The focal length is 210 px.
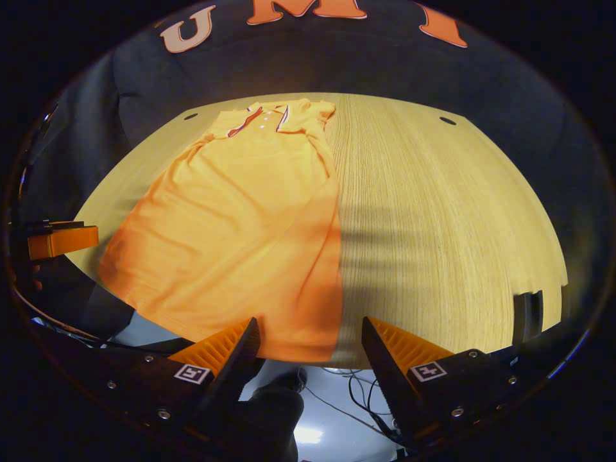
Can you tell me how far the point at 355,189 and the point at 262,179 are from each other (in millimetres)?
114

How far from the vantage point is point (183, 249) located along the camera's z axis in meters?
0.188

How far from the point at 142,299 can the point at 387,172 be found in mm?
337

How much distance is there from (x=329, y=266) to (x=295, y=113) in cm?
36.5

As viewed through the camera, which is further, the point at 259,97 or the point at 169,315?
the point at 259,97

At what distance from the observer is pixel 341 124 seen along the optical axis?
1.145 feet

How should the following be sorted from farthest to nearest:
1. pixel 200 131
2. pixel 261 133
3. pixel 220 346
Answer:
pixel 200 131
pixel 261 133
pixel 220 346

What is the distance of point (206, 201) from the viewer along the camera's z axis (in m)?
0.229

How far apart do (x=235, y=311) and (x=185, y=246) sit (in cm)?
9.9

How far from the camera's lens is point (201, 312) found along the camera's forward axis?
0.485 ft

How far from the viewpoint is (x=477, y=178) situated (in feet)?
0.788

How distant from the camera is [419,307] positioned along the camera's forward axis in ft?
0.476

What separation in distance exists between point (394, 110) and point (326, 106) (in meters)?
0.202

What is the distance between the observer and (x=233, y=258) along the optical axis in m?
0.181

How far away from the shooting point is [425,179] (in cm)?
23.8

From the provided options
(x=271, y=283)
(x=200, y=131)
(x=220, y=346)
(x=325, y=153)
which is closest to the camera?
(x=220, y=346)

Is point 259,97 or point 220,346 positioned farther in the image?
point 259,97

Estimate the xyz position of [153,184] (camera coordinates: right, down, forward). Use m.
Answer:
(-0.245, -0.086, 0.251)

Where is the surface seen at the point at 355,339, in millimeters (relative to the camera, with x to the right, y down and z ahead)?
(37, 95, 136)

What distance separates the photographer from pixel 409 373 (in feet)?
0.202

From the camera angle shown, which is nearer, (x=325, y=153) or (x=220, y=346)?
(x=220, y=346)

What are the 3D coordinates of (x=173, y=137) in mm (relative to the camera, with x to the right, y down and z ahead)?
(-359, -288, 412)

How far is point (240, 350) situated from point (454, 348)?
0.173 meters
